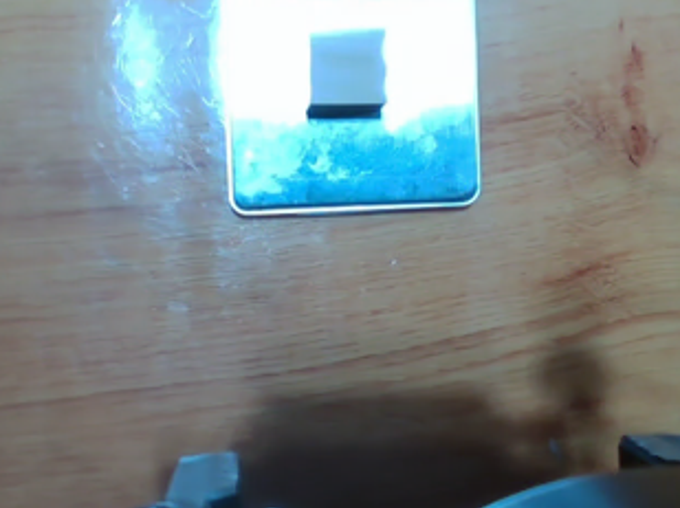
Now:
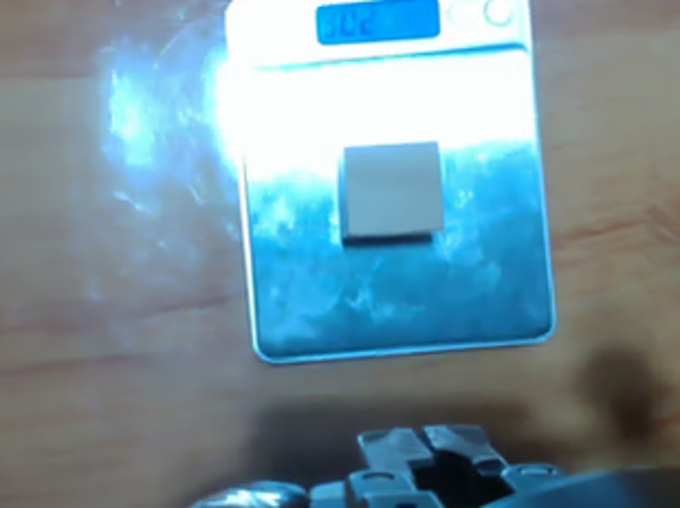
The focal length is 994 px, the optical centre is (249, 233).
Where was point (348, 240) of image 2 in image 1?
[312, 112]
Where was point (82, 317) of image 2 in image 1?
[88, 174]
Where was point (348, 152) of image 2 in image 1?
[314, 38]
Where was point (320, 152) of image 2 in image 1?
[291, 40]
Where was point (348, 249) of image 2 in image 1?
[311, 120]
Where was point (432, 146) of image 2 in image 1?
[381, 33]
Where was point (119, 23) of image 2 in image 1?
out of view
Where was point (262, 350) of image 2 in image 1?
[237, 204]
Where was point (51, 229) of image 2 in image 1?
[64, 99]
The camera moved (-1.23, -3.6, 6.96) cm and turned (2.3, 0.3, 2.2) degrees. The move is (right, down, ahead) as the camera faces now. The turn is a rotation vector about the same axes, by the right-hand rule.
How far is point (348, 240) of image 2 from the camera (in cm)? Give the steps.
In image 1: (312, 112)
Lens distortion: small
Corrected for the turn = (312, 112) rotated by (-2.3, -0.3, -2.2) degrees = (303, 150)
Parallax in y = 150 - 240 = -90 px
Pixels from centre = 150 - 233 = -83 px
Depth = (focal length × move down - pixels from centre × move ahead) / parallax = (994 × (-3.6) - (-83) × 6.96) / (-90) = (-3578.4 - (-577.68)) / (-90) = -3000.72 / (-90) = 33.3 cm
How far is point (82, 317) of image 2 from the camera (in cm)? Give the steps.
In image 1: (88, 174)
Lens distortion: small
Corrected for the turn = (88, 174) rotated by (-2.3, -0.3, -2.2) degrees = (82, 220)
Parallax in y = 220 - 317 = -97 px
Pixels from centre = 220 - 233 = -13 px
Depth = (focal length × move down - pixels from centre × move ahead) / parallax = (994 × (-3.6) - (-13) × 6.96) / (-97) = (-3578.4 - (-90.48)) / (-97) = -3487.92 / (-97) = 36.0 cm
